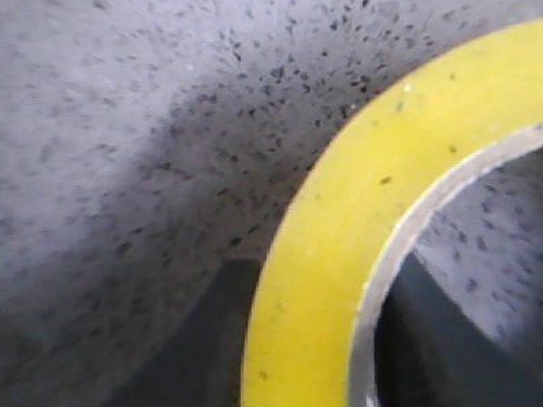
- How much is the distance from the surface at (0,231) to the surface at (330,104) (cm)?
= 9.1
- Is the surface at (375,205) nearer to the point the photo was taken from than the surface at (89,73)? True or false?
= true
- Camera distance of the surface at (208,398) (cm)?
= 7.4
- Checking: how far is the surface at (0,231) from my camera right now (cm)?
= 18.3
